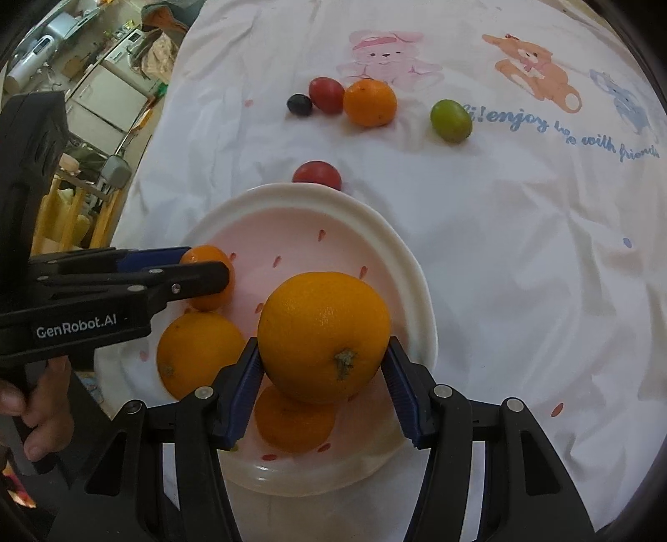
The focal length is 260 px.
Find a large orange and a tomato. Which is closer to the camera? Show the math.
Large orange: at (323, 330), depth ≈ 9.3 cm
Tomato: at (316, 172), depth ≈ 16.4 cm
Compare the depths: 9.3 < 16.4
Closer to the camera: large orange
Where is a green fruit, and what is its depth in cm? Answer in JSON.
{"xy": [452, 123], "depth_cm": 13.9}
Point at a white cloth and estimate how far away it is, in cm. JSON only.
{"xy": [533, 230], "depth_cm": 11.7}
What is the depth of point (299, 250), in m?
0.17
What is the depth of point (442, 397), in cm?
7.0
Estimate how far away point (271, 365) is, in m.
0.10
